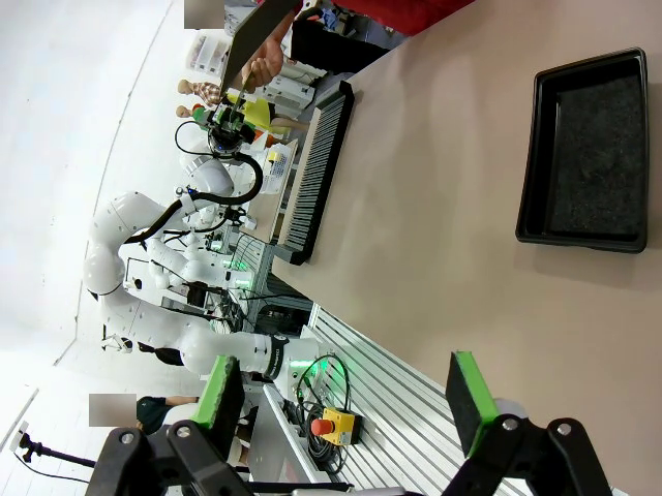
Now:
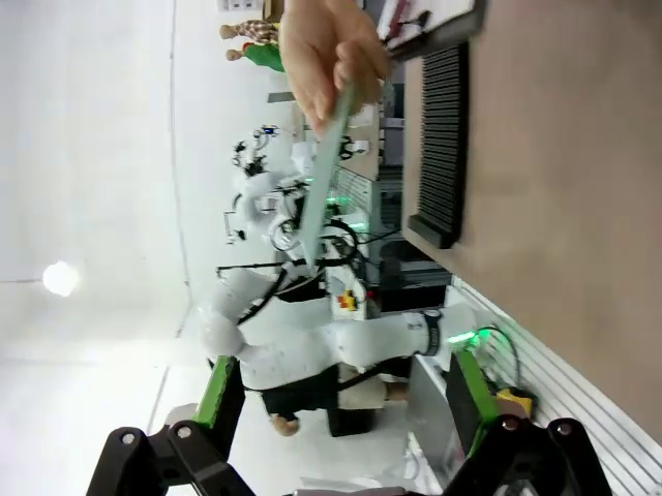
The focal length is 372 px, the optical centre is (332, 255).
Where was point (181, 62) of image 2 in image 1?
[136, 103]
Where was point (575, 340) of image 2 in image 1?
[376, 315]
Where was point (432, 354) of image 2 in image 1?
[273, 377]
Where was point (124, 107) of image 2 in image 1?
[72, 126]
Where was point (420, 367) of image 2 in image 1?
[267, 403]
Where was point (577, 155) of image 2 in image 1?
[395, 170]
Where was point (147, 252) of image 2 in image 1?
[48, 275]
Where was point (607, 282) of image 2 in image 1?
[402, 258]
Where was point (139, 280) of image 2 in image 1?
[33, 300]
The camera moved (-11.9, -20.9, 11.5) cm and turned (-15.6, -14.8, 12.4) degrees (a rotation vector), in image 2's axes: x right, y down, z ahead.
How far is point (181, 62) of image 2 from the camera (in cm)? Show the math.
Same point in image 1: (136, 103)
Lens distortion: too large to triangulate
Depth by eye ≈ 417.3 cm
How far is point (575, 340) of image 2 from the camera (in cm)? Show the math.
Same point in image 1: (376, 315)
Lens distortion: too large to triangulate
Depth by eye ≈ 42.9 cm
